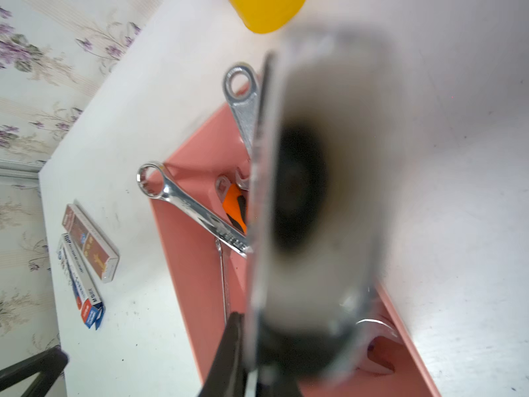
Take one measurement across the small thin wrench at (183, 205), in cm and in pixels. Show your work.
Actual span ≈ 12.1 cm
Endpoints: (140, 167), (239, 254)
Apparent span = √((239 - 140)² + (254 - 167)²) = 132 px
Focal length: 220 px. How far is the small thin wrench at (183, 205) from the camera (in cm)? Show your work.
Depth = focal length · actual span / apparent span = 220 · 12.1 / 132 = 20.2 cm
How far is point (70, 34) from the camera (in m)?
0.401
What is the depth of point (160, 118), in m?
0.349
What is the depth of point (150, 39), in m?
0.374
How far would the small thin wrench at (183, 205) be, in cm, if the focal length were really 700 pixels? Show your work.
Depth = focal length · actual span / apparent span = 700 · 12.1 / 132 = 64.2 cm
